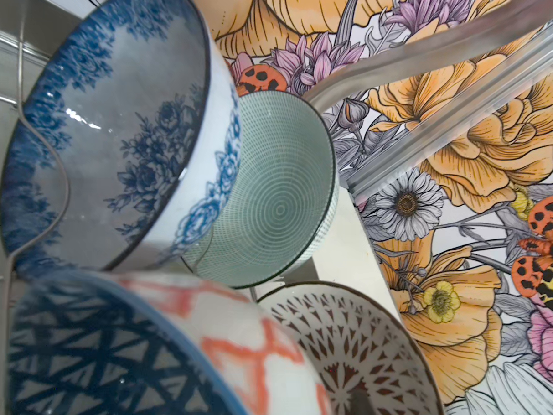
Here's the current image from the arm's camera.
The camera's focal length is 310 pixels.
From fingertips to the blue floral bowl @ column 115, row 134, what's the distance, in m?
0.164 metres

Which direction along the image's vertical axis must the gripper shift to point at the mint bowl @ column 280, row 191?
Up

Looking at this photo, what's the depth of the mint bowl @ column 280, row 191, in m?
0.178 metres

How far past the fingertips, in the pointing direction, is the white lattice bowl @ column 370, row 361, in m?
0.051 metres

Left or right of the claw is the mint bowl @ column 280, row 191?
Left

